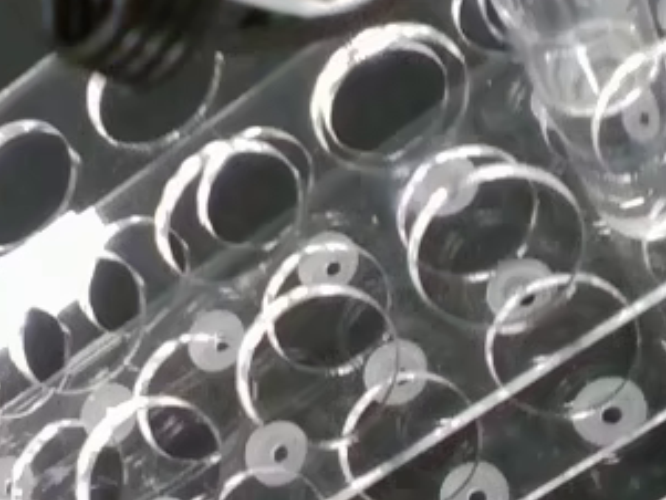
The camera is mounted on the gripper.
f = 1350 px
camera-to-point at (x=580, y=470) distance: 20.8 cm
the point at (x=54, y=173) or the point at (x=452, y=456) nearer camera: The point at (x=452, y=456)
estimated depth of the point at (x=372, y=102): 24.7 cm
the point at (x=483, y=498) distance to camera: 21.1 cm
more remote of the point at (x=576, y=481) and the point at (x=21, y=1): The point at (x=21, y=1)
